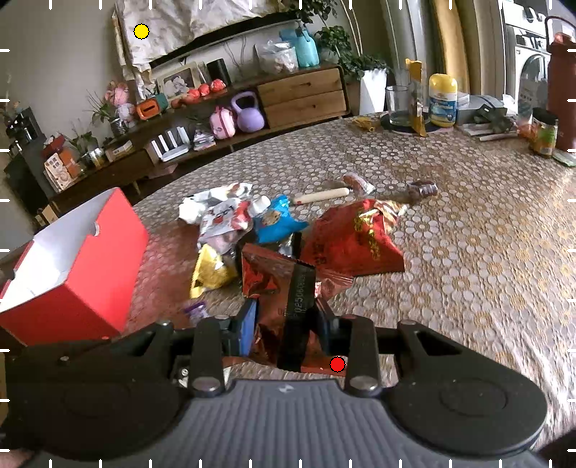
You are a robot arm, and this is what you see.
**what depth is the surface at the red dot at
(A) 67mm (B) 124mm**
(B) 124mm

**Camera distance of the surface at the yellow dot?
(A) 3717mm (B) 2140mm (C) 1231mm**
(C) 1231mm

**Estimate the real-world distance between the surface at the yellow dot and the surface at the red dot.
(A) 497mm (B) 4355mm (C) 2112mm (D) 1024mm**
(C) 2112mm

